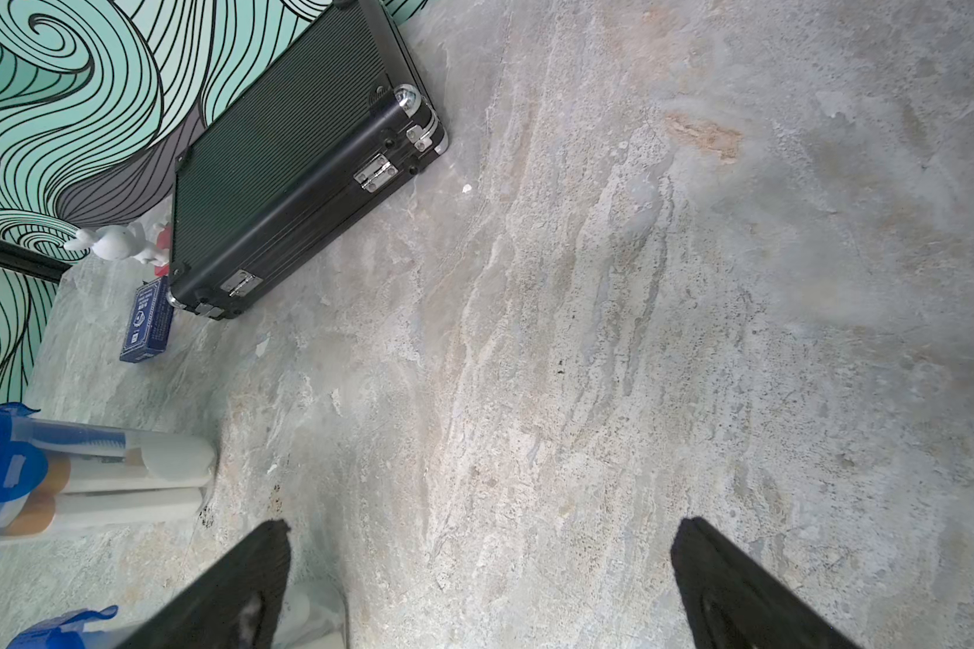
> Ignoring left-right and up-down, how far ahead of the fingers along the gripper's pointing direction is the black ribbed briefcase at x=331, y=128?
11.8 inches.
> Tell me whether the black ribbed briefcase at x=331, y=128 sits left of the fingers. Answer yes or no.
Yes.
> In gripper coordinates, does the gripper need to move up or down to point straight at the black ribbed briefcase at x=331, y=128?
Up.
